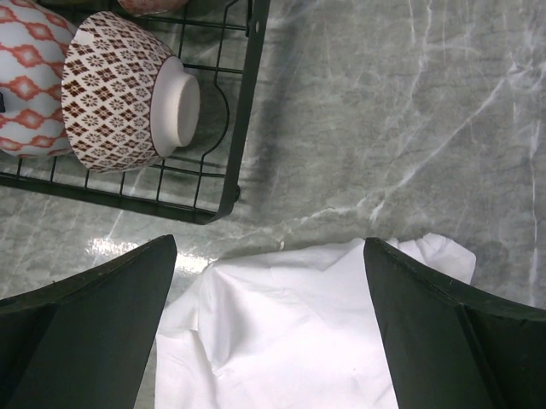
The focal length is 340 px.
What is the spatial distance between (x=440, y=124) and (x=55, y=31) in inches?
12.02

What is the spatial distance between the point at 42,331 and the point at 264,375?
0.937ft

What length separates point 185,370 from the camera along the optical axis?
0.33 metres

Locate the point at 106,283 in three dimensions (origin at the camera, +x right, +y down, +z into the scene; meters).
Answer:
(-0.048, 0.022, 0.093)

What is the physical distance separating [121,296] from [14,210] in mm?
339

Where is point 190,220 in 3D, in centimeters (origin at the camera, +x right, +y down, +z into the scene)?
(-6.8, 1.3, 25.7)

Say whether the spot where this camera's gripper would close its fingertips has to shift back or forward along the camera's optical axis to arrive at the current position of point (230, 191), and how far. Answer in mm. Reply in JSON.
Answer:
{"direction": "forward", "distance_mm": 125}

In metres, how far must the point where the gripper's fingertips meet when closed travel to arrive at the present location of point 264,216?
0.17

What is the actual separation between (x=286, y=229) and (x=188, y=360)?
162 millimetres

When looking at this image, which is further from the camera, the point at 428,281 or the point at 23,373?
the point at 428,281

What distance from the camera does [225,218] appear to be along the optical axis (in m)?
0.32

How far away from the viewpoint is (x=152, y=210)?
27.1 cm

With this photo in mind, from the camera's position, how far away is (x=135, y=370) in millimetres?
111

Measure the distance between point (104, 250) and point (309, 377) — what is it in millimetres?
237

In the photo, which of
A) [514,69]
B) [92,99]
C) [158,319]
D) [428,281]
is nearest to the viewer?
[428,281]

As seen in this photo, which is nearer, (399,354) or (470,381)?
(470,381)

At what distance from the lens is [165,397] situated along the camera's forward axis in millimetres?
335

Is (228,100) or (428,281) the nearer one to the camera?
(428,281)

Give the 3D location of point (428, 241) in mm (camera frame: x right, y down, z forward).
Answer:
(117, 30, 262)

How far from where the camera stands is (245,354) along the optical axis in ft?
1.04

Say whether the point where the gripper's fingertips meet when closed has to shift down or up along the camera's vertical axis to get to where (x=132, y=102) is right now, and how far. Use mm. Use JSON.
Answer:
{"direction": "up", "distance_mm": 82}

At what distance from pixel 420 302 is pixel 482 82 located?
27.0cm

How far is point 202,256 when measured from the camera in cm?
32.6

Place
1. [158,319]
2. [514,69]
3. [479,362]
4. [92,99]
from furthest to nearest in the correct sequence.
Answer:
[514,69], [92,99], [158,319], [479,362]

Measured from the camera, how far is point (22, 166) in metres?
0.34

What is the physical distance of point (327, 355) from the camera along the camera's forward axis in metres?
0.30

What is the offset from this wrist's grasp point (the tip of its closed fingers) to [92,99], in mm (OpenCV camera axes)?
(-110, -82, 55)
